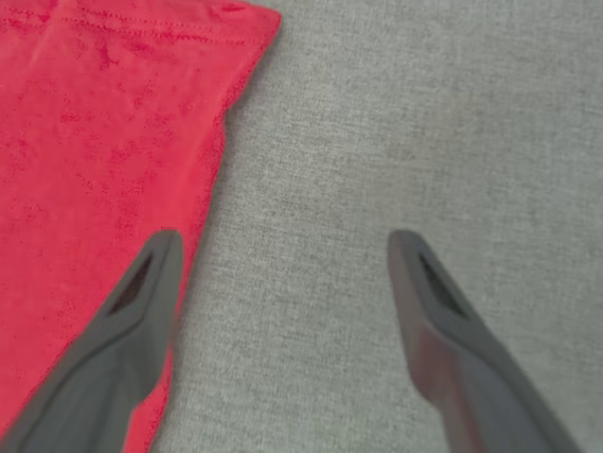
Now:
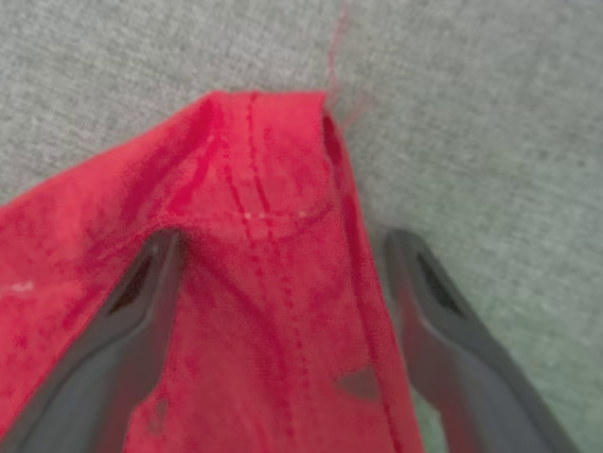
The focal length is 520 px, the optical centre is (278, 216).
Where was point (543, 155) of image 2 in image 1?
[269, 213]
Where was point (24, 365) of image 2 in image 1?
[38, 360]
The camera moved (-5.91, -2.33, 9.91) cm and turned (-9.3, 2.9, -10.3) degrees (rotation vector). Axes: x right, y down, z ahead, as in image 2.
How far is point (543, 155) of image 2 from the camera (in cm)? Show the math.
In image 1: (269, 213)
Lens distortion: small
Corrected for the turn = (269, 213) rotated by (9.3, -2.9, 10.3) degrees = (251, 124)
Parallax in x = 251 − 543 = -292 px
Pixels from centre = 251 − 278 = -27 px
Depth = (focal length × move right − pixels from centre × move ahead) / parallax = (520 × (-5.91) − (-27) × 9.91) / (-292) = (-3073.2 − (-267.57)) / (-292) = -2805.63 / (-292) = 9.6 cm
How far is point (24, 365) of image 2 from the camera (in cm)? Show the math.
In image 1: (38, 360)
Lens distortion: small
Corrected for the turn = (38, 360) rotated by (9.3, -2.9, 10.3) degrees = (-3, 228)
Parallax in y = 228 − 365 = -137 px
Pixels from centre = 228 − 216 = 12 px
Depth = (focal length × move down − pixels from centre × move ahead) / parallax = (520 × (-2.33) − 12 × 9.91) / (-137) = (-1211.6 − 118.92) / (-137) = -1330.52 / (-137) = 9.7 cm
